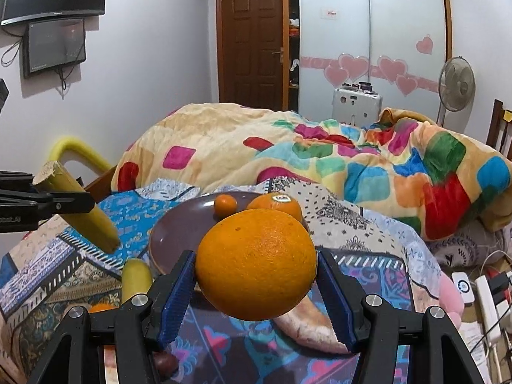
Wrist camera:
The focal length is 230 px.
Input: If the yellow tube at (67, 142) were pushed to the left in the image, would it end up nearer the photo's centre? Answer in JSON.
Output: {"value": "no"}
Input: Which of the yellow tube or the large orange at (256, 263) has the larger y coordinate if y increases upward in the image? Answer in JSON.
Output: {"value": "the yellow tube"}
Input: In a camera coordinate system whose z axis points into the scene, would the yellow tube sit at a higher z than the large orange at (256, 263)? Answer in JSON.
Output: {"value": "yes"}
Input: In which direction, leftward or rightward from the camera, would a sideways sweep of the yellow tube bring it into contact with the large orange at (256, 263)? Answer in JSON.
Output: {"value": "rightward"}
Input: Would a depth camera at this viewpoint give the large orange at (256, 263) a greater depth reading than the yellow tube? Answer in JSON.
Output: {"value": "no"}
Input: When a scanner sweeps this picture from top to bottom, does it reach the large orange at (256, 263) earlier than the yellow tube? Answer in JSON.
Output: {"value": "no"}
